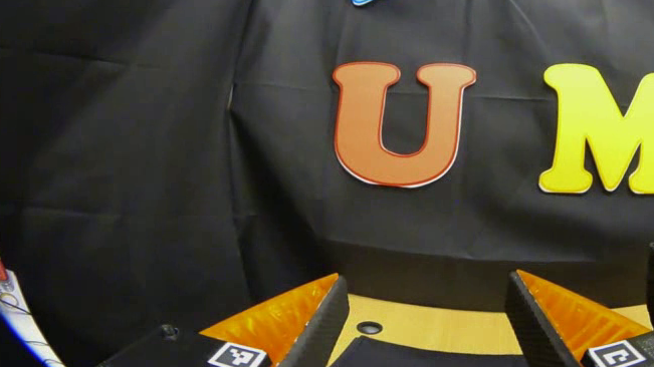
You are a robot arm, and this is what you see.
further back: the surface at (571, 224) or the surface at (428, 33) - The surface at (428, 33).
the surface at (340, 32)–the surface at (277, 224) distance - 53.7cm.
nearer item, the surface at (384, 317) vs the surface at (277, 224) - The surface at (384, 317).
